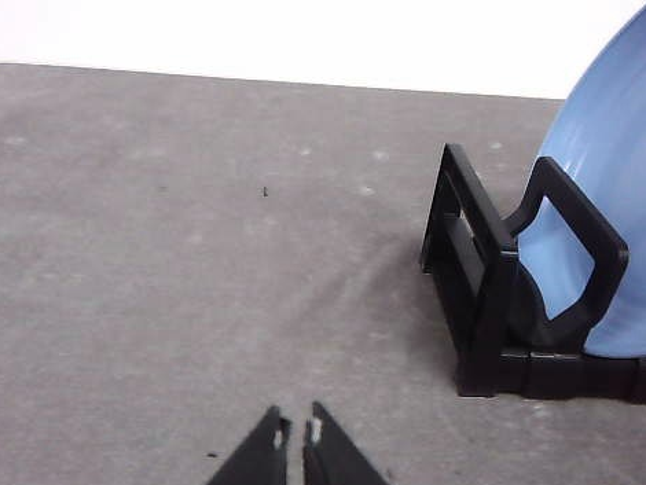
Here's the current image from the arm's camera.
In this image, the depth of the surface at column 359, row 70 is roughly 71.5 cm.
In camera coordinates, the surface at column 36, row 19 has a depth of 68.7 cm.
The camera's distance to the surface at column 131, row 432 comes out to 25.7 cm.
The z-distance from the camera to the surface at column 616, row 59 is 36.2 cm.
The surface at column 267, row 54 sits 70.6 cm from the camera.
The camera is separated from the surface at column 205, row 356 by 30.3 cm.
